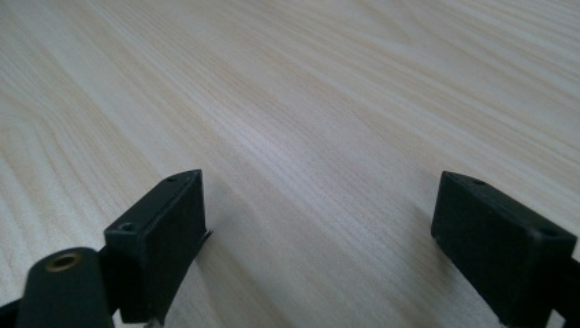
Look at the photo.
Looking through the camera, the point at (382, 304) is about 9.2 cm away.
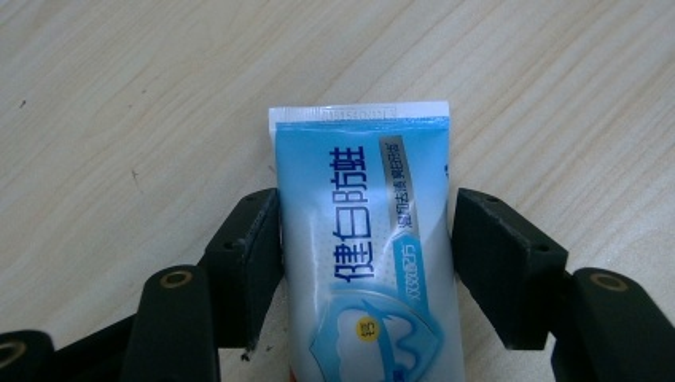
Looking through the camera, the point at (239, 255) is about 6.7 cm away.
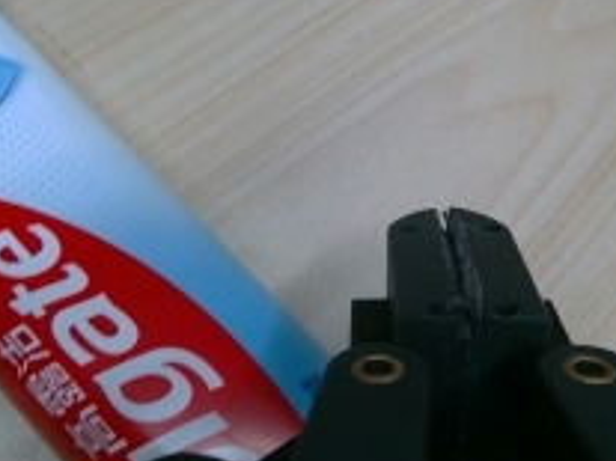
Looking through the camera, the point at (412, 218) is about 10.9 cm away.
